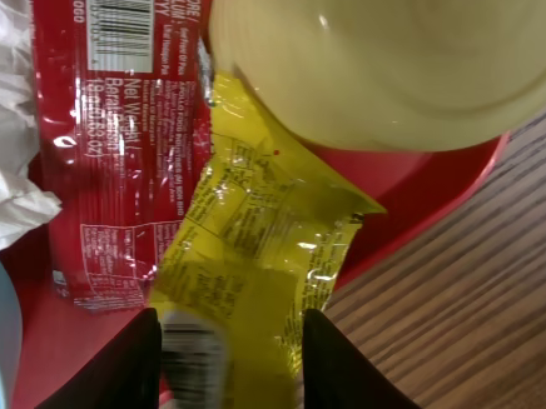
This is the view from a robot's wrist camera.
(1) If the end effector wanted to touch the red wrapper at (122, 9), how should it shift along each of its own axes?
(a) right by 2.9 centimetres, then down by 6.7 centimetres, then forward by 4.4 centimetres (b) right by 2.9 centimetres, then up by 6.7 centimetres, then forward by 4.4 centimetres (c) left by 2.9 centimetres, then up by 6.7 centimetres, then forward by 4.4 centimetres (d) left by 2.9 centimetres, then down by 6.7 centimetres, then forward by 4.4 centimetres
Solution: c
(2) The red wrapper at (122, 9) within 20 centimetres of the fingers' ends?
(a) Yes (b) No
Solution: a
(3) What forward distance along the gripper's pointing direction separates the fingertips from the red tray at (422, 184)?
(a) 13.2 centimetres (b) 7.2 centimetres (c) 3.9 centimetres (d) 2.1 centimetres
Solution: b
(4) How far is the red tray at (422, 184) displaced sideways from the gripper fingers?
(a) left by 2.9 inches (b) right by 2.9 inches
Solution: b
